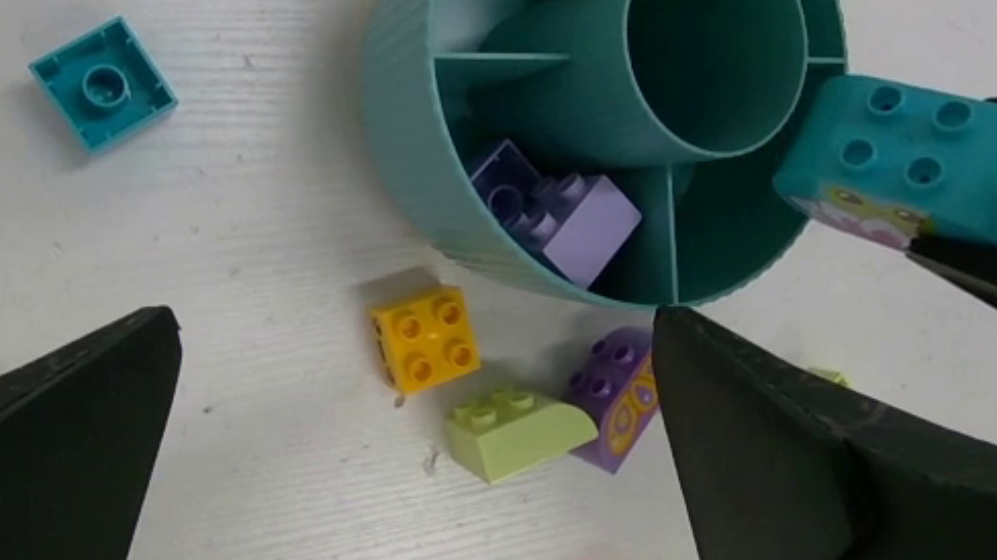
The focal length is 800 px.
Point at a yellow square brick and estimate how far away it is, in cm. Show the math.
Pixel: (423, 334)
Edges: (381, 355), (469, 327)
Size in the image = sqrt((469 - 381)^2 + (355 - 327)^2) = 92 px
Actual size: about 3.3 cm
Depth = focal length * actual size / size in the image = 800 * 3.3 / 92 = 28.7 cm
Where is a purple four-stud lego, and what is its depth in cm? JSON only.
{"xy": [573, 221], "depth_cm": 23.6}
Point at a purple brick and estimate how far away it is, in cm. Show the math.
Pixel: (613, 389)
Edges: (578, 370), (650, 417)
Size in the image = sqrt((650 - 578)^2 + (417 - 370)^2) = 86 px
Actual size: about 3.3 cm
Depth = focal length * actual size / size in the image = 800 * 3.3 / 86 = 30.7 cm
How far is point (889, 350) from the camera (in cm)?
40.1
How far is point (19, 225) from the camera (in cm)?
25.6
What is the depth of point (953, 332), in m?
0.418
